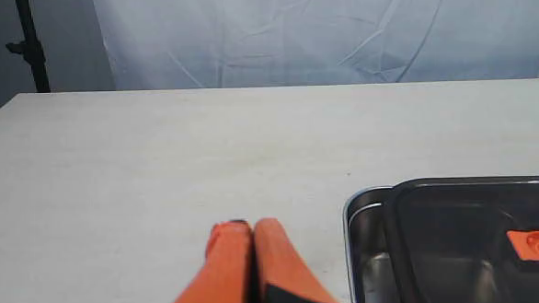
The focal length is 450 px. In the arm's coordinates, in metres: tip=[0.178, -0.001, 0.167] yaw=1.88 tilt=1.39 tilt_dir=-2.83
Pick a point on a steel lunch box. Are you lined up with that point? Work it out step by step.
Steel lunch box: pixel (363, 248)
Where the gripper would land if lowered straight down: below the image
Gap right in the image ≈ 0.089 m
Gap up in the image ≈ 0.177 m
Image right, in the arm's axes = (cos(yaw), sin(yaw)) = (cos(1.88), sin(1.88)) = (-0.304, 0.953)
Image up, in the arm's axes = (-sin(yaw), cos(yaw)) = (-0.953, -0.304)
Move = gap right × image right + gap up × image up = 0.089 × (-0.304, 0.953) + 0.177 × (-0.953, -0.304) = (-0.196, 0.031) m
New position = tip + move = (0.178, -0.001) + (-0.196, 0.031) = (-0.018, 0.030) m
Distance to move = √((-0.196)² + 0.031²) = 0.198 m
Lined up (within 0.02 m)? 0.198 ≥ 0.02, so no
